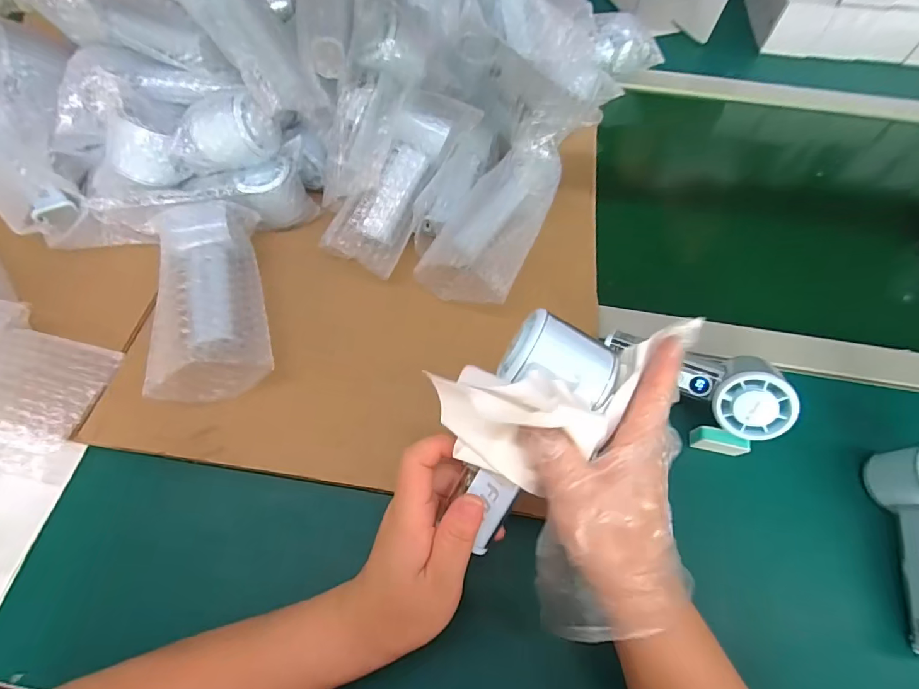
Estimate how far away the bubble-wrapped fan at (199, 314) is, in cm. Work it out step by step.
Edge pixels: (221, 201), (205, 402)
Actual size ≈ 18.7 cm
Apparent size = √((221 − 205)² + (402 − 201)²) = 202 px
Focal length ≈ 450 px
Depth = focal length × actual size / apparent size = 450 × 18.7 / 202 = 41.7 cm
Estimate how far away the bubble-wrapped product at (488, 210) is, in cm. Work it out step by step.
Edge pixels: (553, 139), (439, 298)
Actual size ≈ 19.4 cm
Apparent size = √((553 − 439)² + (298 − 139)²) = 196 px
Depth = focal length × actual size / apparent size = 450 × 19.4 / 196 = 44.5 cm
